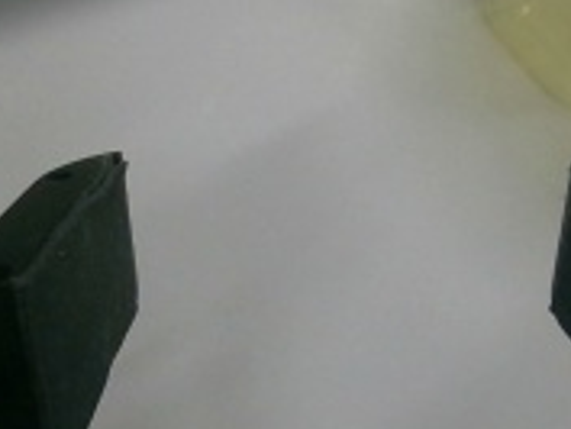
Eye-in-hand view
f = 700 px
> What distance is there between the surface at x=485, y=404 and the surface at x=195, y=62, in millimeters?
114
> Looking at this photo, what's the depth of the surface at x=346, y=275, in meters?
0.173
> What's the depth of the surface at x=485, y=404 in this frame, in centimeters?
17.0
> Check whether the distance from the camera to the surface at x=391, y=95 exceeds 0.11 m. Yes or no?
Yes
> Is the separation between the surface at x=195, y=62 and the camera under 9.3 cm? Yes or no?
No
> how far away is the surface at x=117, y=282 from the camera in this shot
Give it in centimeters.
10.0
